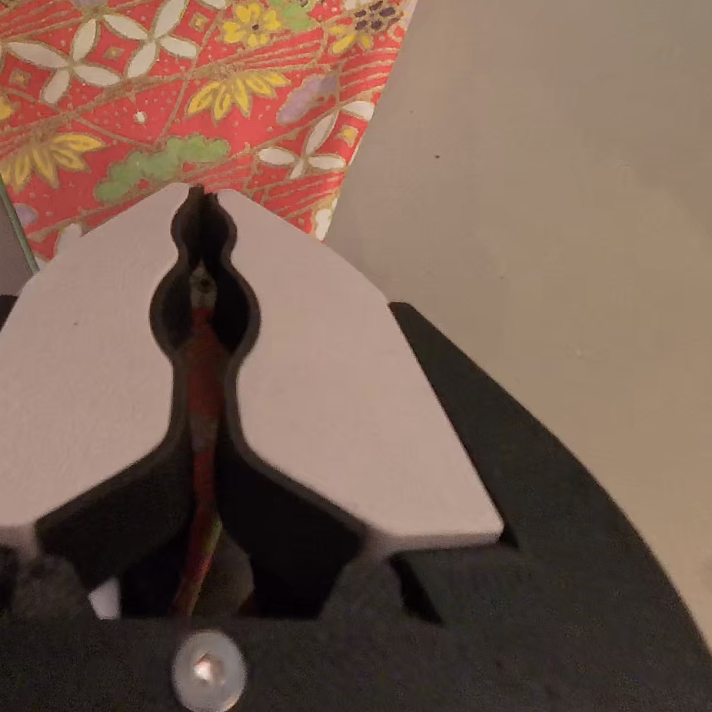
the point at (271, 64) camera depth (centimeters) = 14.3
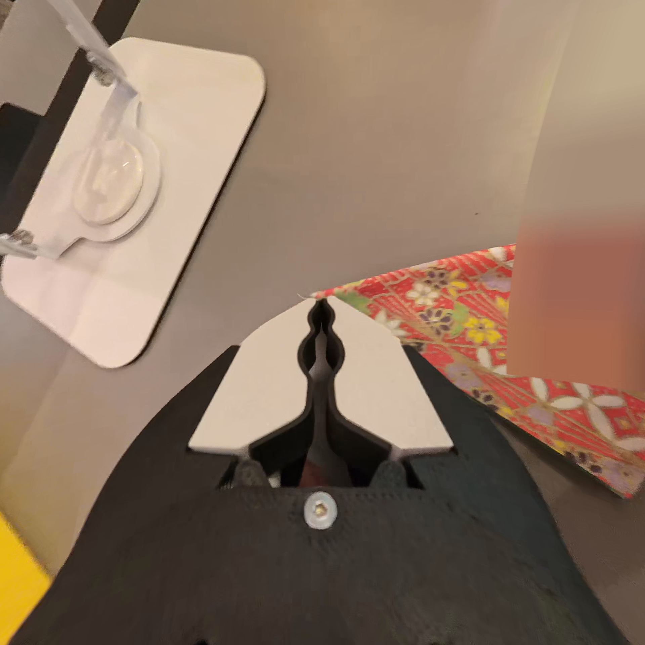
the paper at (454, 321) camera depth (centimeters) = 12.8
